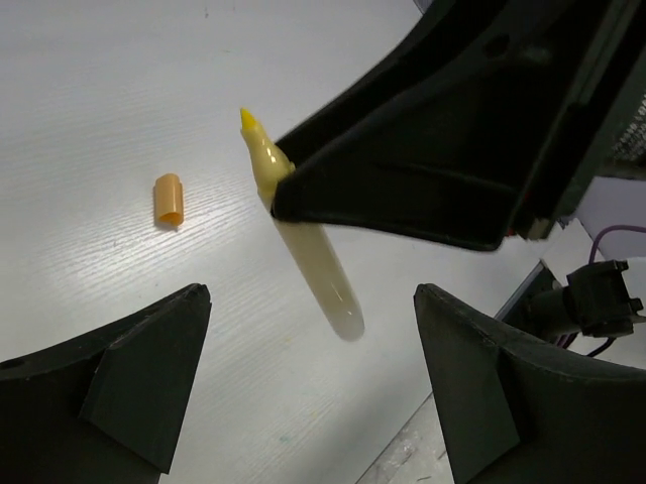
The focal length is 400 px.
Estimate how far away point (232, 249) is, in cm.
37.1
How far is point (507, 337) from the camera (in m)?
0.09
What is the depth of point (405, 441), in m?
0.39
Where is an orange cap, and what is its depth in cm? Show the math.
Position in the image: (169, 199)
Edges: (169, 173), (169, 229)
Span in the image = 229 - 173 = 56 px
Actual span ≈ 4.9 cm
Distance = focal length × actual span / span in the image = 400 × 4.9 / 56 = 35.0 cm
